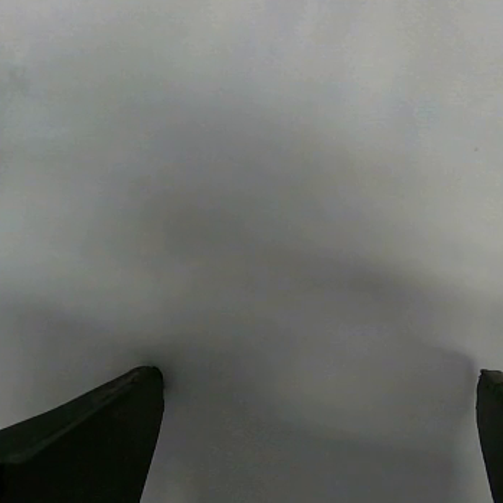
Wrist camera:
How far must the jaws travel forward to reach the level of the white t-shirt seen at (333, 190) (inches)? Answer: Still 1.3 inches.
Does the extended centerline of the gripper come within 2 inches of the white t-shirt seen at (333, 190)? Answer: yes
